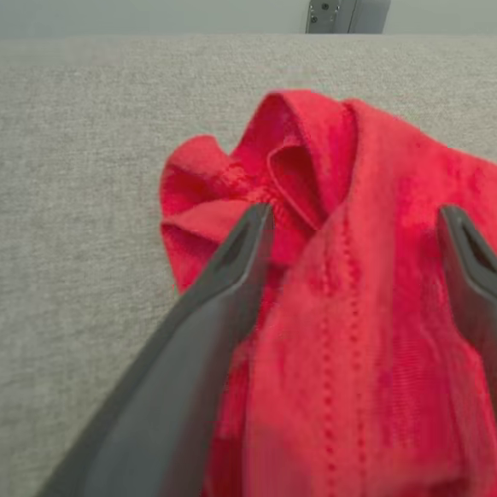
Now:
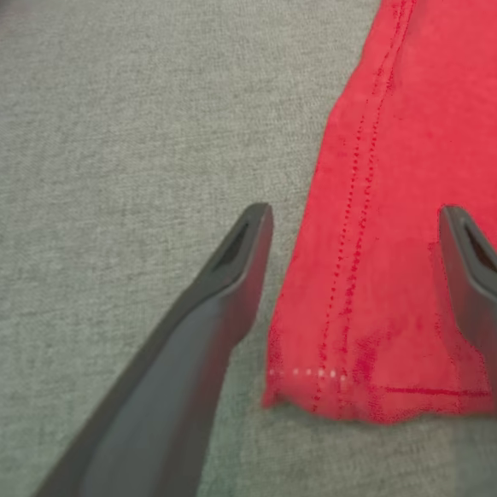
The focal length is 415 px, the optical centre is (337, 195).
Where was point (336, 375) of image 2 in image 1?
moved
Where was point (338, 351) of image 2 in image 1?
moved
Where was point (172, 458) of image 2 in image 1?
on the gripper
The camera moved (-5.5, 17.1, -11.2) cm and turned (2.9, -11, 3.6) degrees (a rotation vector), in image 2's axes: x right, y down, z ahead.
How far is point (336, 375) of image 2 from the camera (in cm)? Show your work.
In image 1: it moved, so can't triangulate
Estimated depth ≈ 9.3 cm
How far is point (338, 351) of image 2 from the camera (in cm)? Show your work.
In image 1: it moved, so can't triangulate
Estimated depth ≈ 9.7 cm
